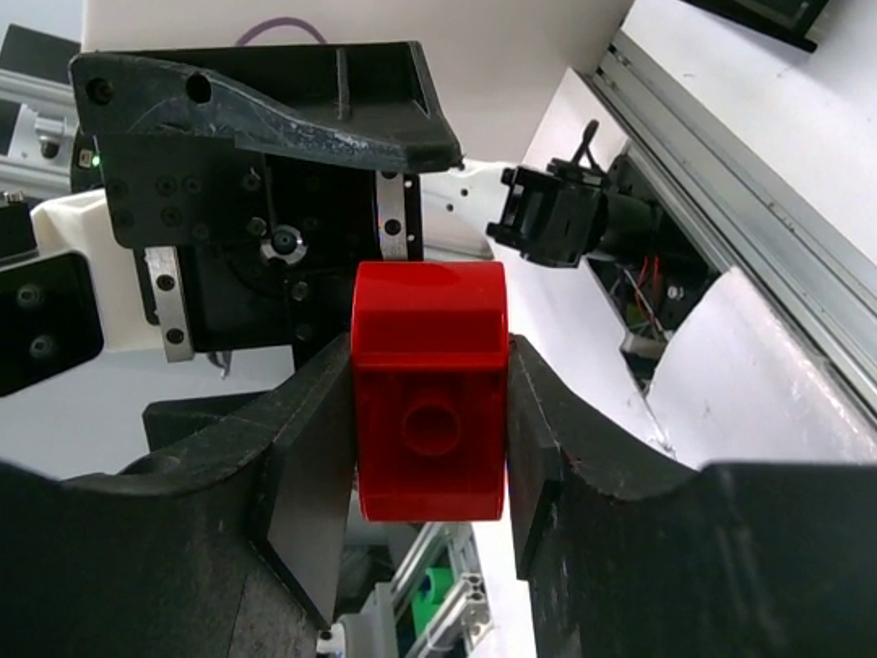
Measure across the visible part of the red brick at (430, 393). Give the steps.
Physical span ≈ 5.4 cm
Edges: (430, 264), (430, 520)
Apparent span = 520 - 264 = 256 px
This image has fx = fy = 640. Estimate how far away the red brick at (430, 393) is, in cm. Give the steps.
Depth = focal length * physical span / apparent span = 640 * 5.4 / 256 = 13.5 cm
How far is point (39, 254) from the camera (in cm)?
21.3
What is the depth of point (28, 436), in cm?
225.5
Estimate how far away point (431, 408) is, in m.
0.126
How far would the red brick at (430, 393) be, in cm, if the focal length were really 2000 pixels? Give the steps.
Depth = focal length * physical span / apparent span = 2000 * 5.4 / 256 = 42.2 cm
